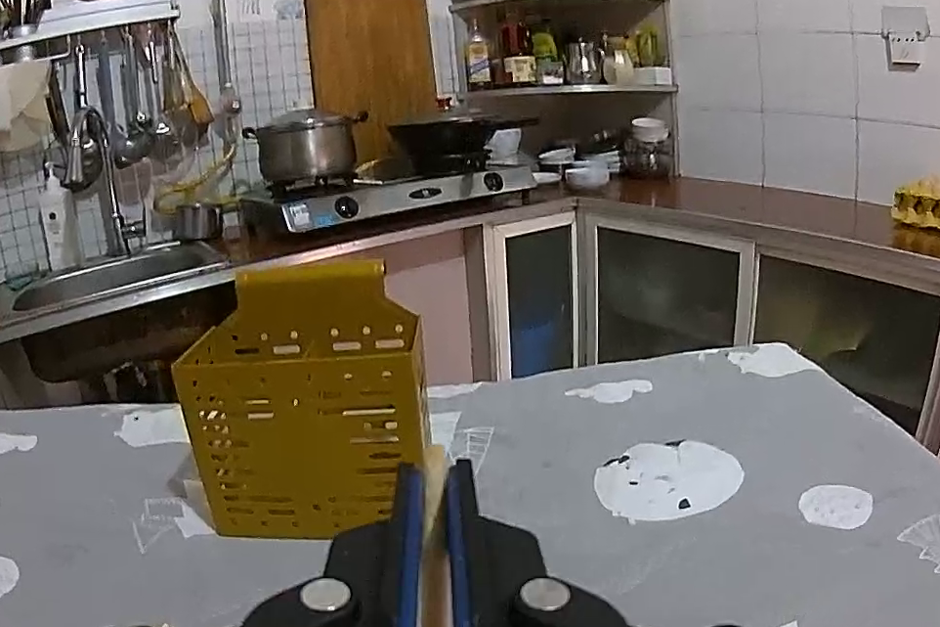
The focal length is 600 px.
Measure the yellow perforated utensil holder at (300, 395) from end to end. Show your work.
Actual size ≈ 18.4 cm
Endpoints: (285, 267), (319, 537)
Apparent size = √((319 - 285)² + (537 - 267)²) = 272 px
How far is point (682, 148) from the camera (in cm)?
187.9
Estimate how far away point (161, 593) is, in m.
0.325
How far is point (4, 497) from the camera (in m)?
0.414
